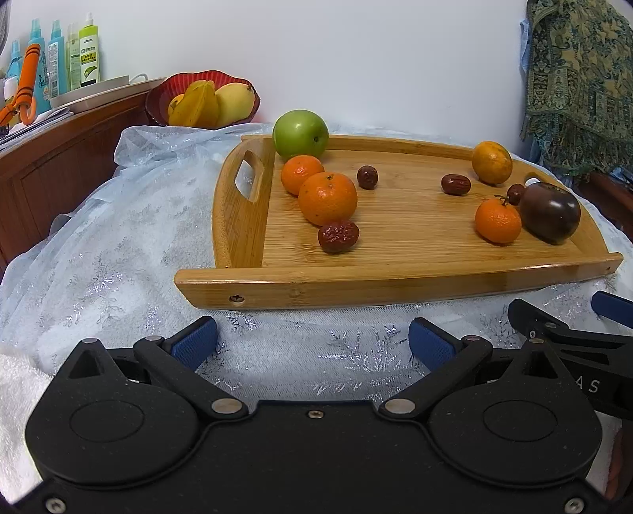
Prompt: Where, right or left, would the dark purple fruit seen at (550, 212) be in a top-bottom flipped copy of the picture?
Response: Right.

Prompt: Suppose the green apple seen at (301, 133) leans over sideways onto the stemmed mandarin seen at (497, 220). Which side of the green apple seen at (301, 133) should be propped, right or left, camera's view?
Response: Right.

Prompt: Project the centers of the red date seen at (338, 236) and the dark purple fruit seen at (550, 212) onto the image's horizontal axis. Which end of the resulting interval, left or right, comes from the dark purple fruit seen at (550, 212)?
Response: Right.

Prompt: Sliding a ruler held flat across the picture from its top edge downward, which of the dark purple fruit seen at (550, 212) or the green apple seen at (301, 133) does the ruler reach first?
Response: The green apple.

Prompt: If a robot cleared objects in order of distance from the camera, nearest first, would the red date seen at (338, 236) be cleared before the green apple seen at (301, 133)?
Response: Yes.

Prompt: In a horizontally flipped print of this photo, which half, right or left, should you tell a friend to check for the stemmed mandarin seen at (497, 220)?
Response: Left.

